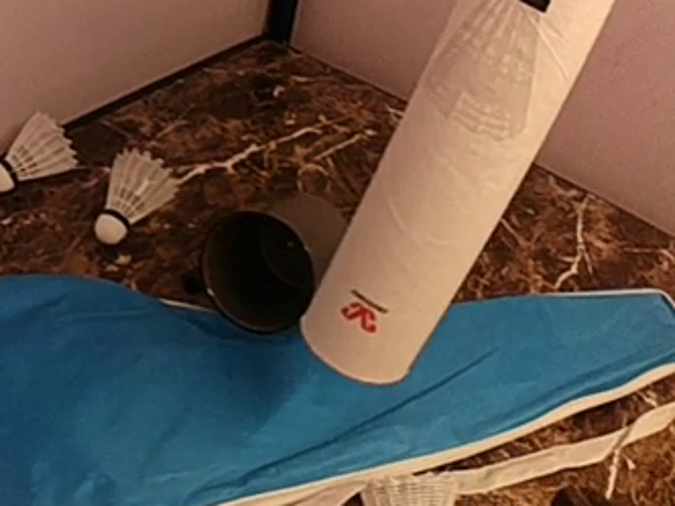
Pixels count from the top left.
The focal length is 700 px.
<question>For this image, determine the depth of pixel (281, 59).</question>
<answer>about 87.8 cm</answer>
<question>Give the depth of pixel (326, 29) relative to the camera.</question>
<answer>about 96.2 cm</answer>
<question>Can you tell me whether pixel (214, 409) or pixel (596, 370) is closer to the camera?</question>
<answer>pixel (214, 409)</answer>
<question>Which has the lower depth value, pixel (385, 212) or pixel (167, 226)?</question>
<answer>pixel (385, 212)</answer>
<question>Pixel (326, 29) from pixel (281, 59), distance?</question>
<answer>about 12.3 cm</answer>
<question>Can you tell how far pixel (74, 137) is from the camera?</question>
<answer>about 65.7 cm</answer>
